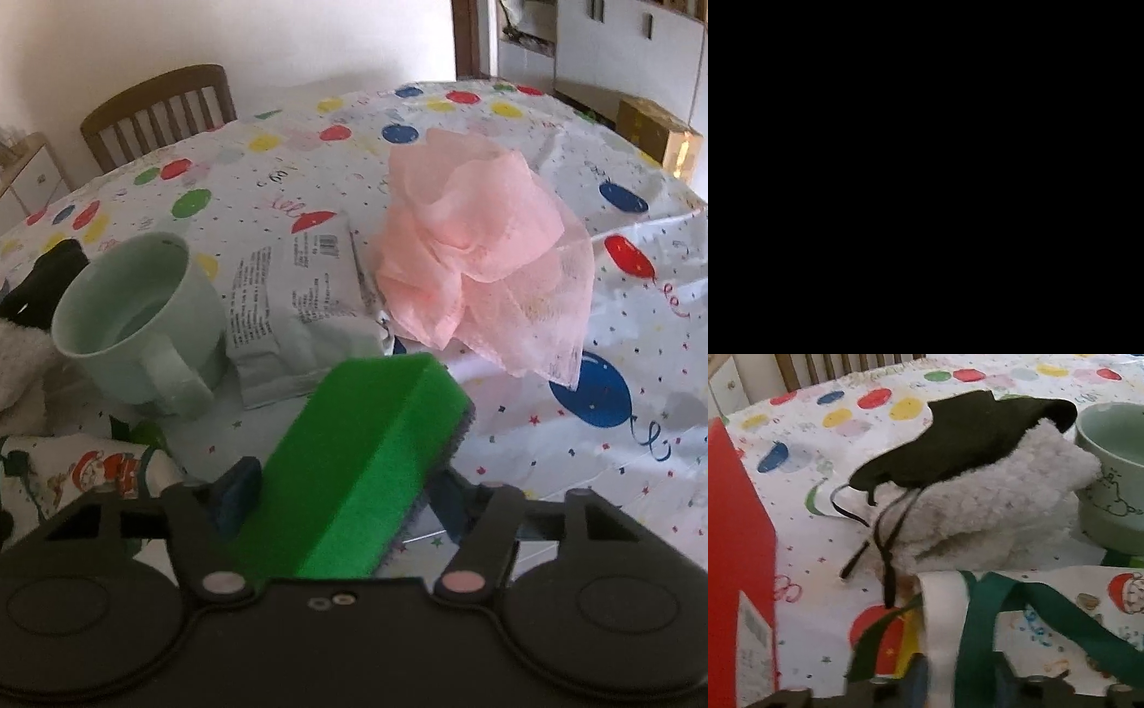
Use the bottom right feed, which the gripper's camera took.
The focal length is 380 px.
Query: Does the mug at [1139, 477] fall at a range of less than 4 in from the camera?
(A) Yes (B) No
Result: B
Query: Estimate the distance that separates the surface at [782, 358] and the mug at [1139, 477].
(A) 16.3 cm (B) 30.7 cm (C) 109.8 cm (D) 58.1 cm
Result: C
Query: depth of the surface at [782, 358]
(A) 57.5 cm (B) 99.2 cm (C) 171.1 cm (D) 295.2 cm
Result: B
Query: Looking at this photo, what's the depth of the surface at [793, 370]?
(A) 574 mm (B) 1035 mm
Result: B
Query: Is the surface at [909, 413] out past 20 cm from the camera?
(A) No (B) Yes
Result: B
